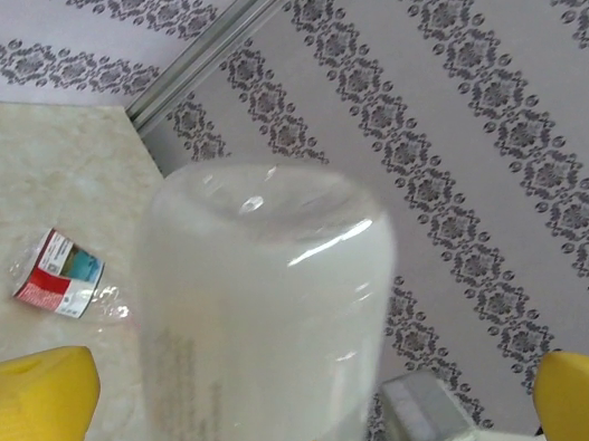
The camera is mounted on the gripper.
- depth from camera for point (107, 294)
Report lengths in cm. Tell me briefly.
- Seen from the camera, point (107, 294) lies at a depth of 51.6cm.
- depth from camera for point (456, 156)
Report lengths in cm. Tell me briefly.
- Seen from the camera, point (456, 156) lies at a depth of 56.5cm.
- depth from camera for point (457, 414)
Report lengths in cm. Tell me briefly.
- Seen from the camera, point (457, 414) lies at a depth of 16.7cm.
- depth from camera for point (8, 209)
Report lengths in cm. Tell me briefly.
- Seen from the camera, point (8, 209) lies at a depth of 48.9cm.
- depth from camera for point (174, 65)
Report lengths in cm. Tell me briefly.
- Seen from the camera, point (174, 65) lies at a depth of 68.3cm.
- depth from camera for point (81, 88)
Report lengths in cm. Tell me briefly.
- Seen from the camera, point (81, 88) lies at a depth of 62.0cm.
